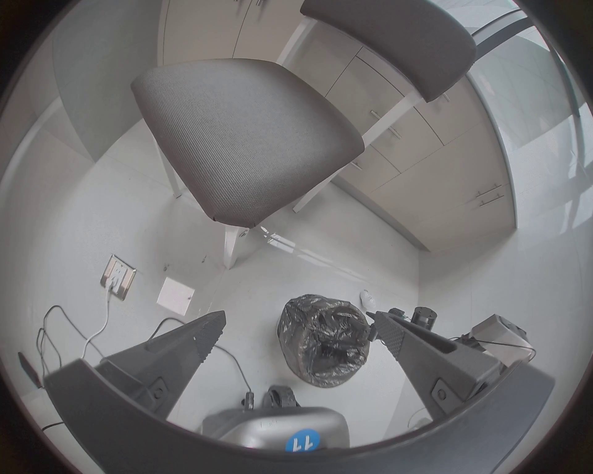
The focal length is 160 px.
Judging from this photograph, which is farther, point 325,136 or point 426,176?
point 426,176

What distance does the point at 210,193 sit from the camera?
0.439ft

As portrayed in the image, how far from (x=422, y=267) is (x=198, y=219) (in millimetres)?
1483

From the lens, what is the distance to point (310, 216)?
2.424 feet

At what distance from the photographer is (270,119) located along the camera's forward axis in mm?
191

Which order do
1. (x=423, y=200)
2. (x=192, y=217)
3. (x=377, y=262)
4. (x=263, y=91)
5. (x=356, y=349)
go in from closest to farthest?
(x=263, y=91)
(x=356, y=349)
(x=192, y=217)
(x=423, y=200)
(x=377, y=262)

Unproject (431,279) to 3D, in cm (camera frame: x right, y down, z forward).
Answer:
(99.5, 31.4, 94.7)

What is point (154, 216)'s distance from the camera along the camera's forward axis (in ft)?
1.479

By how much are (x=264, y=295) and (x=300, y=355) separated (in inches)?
11.15

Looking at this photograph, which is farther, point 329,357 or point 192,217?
point 192,217

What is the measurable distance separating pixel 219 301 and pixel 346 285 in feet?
1.802

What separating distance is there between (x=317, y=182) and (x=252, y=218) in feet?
0.372

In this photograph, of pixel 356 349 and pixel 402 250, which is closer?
pixel 356 349

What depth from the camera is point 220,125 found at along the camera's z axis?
0.151 metres

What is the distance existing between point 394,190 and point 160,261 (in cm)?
102.8

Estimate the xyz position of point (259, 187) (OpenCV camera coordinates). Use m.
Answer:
(-0.037, -0.051, 0.154)

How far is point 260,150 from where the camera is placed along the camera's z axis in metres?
0.166

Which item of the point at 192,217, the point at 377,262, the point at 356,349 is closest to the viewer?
the point at 356,349

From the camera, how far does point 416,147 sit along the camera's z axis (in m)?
0.475

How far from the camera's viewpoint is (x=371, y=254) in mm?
854

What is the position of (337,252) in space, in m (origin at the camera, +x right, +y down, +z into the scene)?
(0.194, 0.072, 0.750)

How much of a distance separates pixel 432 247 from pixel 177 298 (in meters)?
1.500

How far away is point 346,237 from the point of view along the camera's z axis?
2.635 ft
